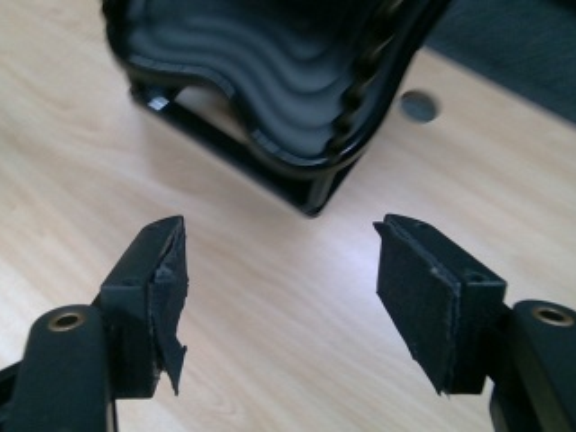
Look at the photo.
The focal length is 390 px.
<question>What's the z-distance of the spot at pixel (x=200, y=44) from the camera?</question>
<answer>Somewhere near 358 millimetres.</answer>
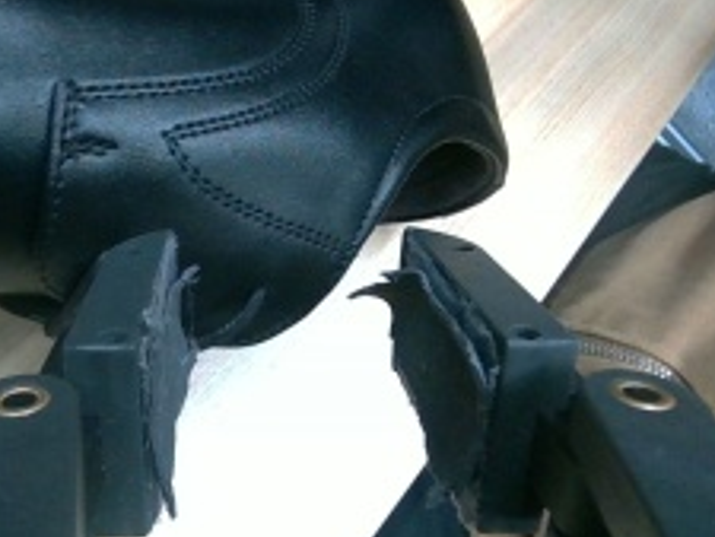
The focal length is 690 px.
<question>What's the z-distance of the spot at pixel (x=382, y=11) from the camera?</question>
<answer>Somewhere near 162 millimetres.</answer>
